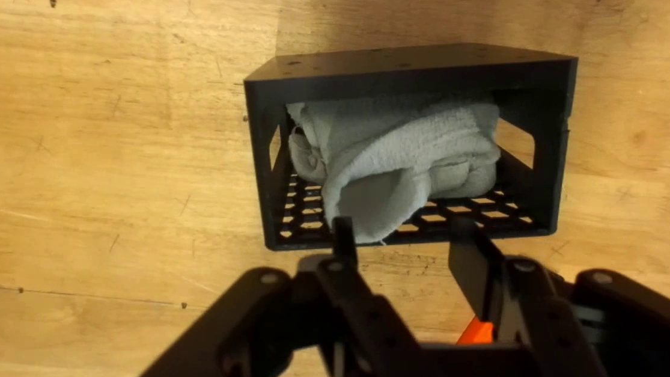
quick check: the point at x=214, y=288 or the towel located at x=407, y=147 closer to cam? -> The towel located at x=407, y=147.
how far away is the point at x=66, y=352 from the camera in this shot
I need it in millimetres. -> 384 millimeters.
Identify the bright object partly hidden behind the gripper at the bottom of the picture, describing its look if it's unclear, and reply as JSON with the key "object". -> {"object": "orange item, mostly hidden"}
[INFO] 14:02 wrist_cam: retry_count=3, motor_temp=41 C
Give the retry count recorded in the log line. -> 3 retries
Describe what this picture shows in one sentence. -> A black gripper is in front of a black plastic basket lying on a wooden surface, with a folded pale grey cloth inside it.
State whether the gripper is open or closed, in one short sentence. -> The gripper is open.
